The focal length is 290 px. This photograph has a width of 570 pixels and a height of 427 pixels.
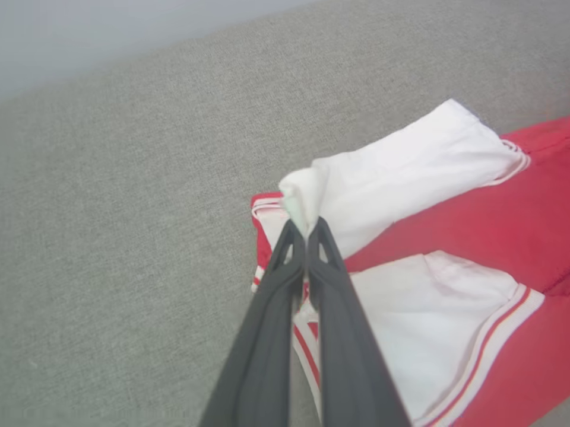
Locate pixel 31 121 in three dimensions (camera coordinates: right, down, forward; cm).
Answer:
(-25.0, -9.1, 29.9)

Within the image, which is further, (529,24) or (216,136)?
(529,24)

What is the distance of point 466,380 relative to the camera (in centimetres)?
16.9

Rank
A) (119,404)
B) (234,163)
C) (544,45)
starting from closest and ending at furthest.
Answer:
(119,404) < (234,163) < (544,45)

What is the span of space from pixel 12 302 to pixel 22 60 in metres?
0.377

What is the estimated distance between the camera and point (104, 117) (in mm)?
288

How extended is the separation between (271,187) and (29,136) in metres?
0.244

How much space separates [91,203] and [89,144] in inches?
2.49

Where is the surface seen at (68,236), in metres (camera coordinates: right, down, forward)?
(-0.167, 0.018, 0.240)

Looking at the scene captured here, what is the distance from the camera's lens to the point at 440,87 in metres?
0.260

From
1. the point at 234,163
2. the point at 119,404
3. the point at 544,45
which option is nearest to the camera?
the point at 119,404

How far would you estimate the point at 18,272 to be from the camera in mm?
233

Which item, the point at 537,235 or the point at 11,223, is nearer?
the point at 537,235

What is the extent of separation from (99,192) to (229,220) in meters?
0.114

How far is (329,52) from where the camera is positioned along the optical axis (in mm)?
292

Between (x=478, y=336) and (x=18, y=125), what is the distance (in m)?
0.442

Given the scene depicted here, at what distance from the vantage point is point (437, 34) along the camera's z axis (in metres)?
0.290

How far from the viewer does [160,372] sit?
0.198 m

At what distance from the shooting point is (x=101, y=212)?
24.5 centimetres

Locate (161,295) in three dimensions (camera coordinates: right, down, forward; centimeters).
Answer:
(-8.6, 5.7, 21.5)

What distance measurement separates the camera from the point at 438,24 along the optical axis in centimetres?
29.7

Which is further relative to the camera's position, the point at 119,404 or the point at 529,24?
the point at 529,24

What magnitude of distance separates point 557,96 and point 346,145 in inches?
8.77
